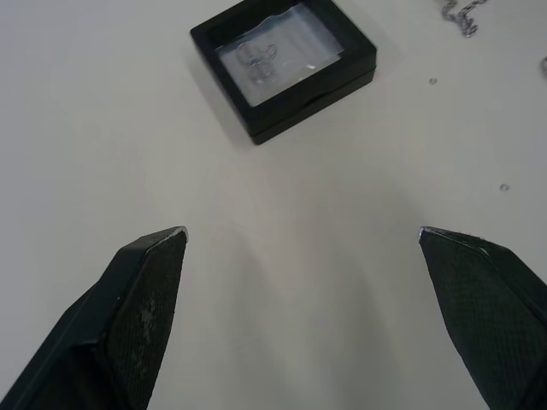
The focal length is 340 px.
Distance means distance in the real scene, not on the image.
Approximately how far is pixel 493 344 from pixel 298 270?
0.078m

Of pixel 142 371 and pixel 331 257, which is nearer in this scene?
pixel 142 371

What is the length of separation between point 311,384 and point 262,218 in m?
0.068

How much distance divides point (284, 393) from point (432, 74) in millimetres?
155

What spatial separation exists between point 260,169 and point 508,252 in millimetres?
108

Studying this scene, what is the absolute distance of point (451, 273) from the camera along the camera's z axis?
8.4cm

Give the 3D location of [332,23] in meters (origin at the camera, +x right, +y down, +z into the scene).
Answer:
(0.028, -0.086, 0.160)

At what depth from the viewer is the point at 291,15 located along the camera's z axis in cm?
18.3

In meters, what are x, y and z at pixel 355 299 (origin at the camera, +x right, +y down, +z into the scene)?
(0.031, 0.037, 0.130)

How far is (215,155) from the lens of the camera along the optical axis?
0.167 meters

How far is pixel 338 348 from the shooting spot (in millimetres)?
125

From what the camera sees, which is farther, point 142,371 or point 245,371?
point 245,371

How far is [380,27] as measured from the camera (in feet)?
0.575

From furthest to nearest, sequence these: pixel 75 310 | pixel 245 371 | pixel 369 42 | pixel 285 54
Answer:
pixel 285 54
pixel 369 42
pixel 245 371
pixel 75 310

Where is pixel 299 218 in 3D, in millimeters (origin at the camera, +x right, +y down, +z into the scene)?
(11, 6, 146)

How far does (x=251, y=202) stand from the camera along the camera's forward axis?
0.154 meters

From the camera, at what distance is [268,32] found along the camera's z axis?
18.1 centimetres

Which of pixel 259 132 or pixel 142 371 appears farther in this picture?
pixel 259 132

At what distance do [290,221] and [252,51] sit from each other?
0.097 m

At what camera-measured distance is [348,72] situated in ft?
0.498

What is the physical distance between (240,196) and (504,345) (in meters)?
0.113

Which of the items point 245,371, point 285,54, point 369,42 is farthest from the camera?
point 285,54

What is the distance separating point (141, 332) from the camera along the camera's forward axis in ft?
0.218
